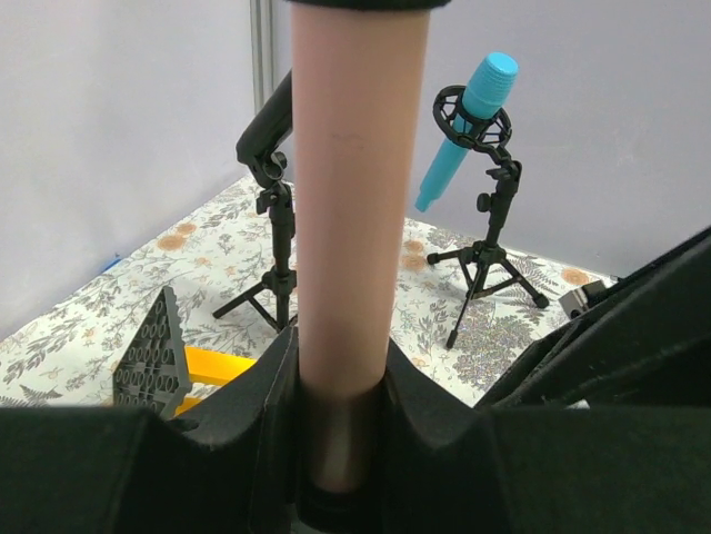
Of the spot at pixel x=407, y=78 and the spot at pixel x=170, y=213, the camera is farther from the spot at pixel x=170, y=213.
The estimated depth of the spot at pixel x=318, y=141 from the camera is 2.8 inches.
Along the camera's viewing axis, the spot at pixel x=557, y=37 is 25.2 inches out.
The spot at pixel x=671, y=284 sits 4.7 inches from the camera.
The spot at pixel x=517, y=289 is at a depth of 26.4 inches.
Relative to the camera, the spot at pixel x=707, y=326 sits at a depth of 4.4 inches.
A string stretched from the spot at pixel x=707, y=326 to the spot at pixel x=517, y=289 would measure 22.7 inches.
